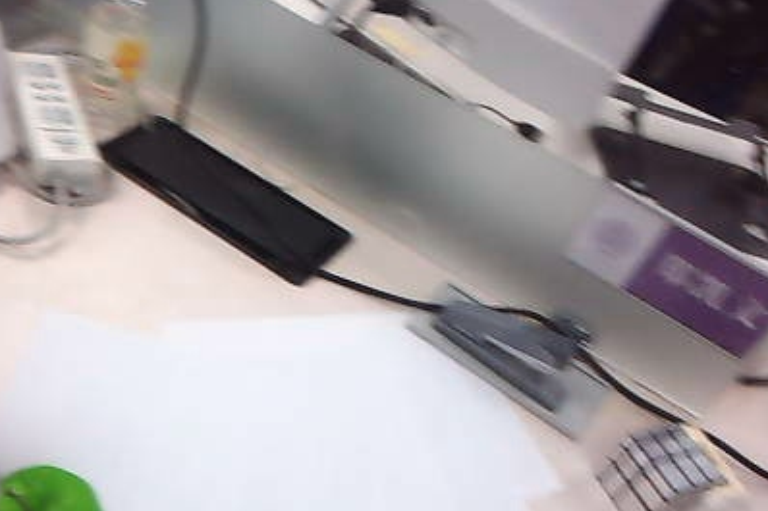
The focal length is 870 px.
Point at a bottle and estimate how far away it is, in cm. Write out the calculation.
Position in the image: (114, 37)
Edges: (93, 6), (143, 9)
Span in pixels = sqrt((143 - 93)^2 + (9 - 6)^2) = 50 px
Actual span ≈ 5.0 cm
Distance from the camera = focal length * actual span / span in pixels = 870 * 5.0 / 50 = 87.0 cm
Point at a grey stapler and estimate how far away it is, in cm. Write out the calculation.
Position in the image: (518, 355)
Edges: (449, 296), (601, 399)
Span in pixels = sqrt((601 - 449)^2 + (399 - 296)^2) = 184 px
Actual span ≈ 16.8 cm
Distance from the camera = focal length * actual span / span in pixels = 870 * 16.8 / 184 = 79.4 cm
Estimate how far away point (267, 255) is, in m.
0.837
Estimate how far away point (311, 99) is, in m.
0.900
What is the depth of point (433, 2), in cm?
93.7
